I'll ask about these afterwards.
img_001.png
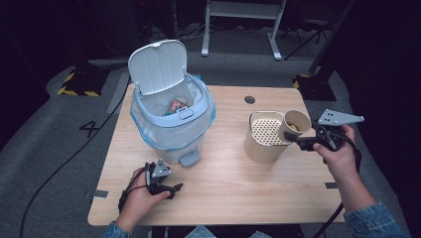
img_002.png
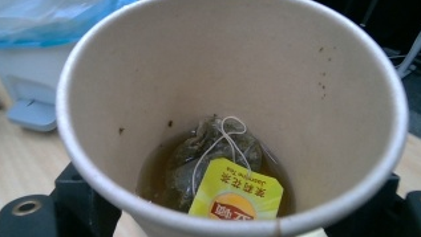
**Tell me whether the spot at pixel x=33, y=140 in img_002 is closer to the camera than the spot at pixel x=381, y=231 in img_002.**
No.

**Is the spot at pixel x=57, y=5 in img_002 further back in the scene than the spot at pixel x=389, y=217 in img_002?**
Yes.

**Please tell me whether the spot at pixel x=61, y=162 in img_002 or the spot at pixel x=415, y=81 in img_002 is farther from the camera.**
spot at pixel x=415, y=81 in img_002

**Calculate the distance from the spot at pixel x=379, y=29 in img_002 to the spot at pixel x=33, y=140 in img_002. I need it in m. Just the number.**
2.242

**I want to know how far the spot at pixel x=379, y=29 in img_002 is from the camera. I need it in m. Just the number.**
2.029

